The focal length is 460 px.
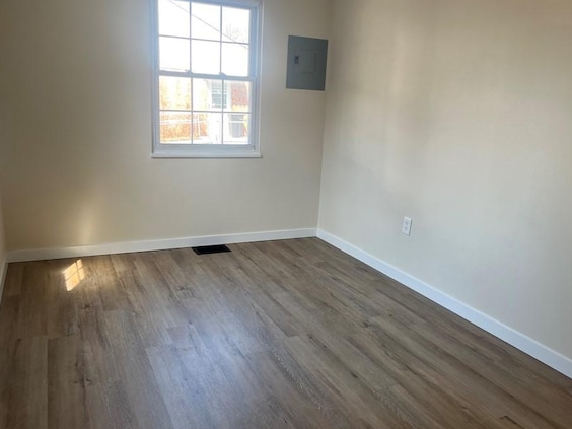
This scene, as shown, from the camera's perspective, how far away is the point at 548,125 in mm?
2300

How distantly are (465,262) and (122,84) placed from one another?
9.03 ft

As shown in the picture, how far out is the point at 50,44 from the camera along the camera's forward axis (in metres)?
3.26

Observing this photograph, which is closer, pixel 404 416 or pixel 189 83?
pixel 404 416

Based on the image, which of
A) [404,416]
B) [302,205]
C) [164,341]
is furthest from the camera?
[302,205]

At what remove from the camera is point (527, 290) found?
2.44m

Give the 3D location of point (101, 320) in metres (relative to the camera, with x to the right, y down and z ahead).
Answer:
(-1.03, 0.60, 2.59)

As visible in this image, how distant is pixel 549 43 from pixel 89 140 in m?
3.05

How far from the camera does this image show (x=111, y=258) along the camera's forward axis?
3.64 m

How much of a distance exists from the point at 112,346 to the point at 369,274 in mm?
1970

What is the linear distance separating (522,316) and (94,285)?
104 inches

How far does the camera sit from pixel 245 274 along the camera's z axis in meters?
3.41

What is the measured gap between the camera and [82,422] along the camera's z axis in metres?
1.76

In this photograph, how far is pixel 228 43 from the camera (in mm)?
3847

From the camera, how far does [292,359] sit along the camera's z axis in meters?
2.28

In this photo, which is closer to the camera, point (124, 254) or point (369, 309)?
point (369, 309)

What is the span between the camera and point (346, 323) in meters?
2.71

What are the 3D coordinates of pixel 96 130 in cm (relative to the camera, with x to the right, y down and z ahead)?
(-142, -63, 350)

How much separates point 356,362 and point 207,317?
92 cm

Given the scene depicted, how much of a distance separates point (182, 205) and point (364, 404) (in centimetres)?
248

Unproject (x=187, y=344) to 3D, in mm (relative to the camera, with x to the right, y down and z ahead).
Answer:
(-513, 674, 2380)

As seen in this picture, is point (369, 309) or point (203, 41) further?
point (203, 41)

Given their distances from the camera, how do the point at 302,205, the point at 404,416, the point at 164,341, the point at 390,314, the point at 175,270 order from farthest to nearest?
1. the point at 302,205
2. the point at 175,270
3. the point at 390,314
4. the point at 164,341
5. the point at 404,416
